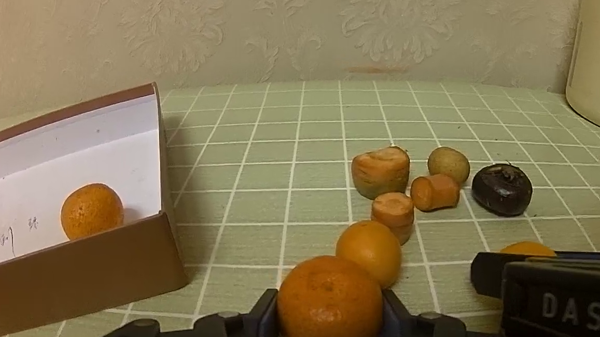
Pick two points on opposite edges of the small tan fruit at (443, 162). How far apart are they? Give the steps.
True size ≈ 2.8 cm
Opposite edges: (429, 156), (469, 173)
Apparent size = √((469 - 429)² + (173 - 156)²) = 43 px
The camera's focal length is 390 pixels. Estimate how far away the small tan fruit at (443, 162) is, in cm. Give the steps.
Distance from the camera = focal length · true size / apparent size = 390 · 2.8 / 43 = 25.4 cm
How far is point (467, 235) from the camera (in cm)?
21.6
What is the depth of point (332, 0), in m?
0.388
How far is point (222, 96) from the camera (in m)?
0.380
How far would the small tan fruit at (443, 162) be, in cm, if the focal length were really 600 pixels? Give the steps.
Distance from the camera = focal length · true size / apparent size = 600 · 2.8 / 43 = 39.1 cm
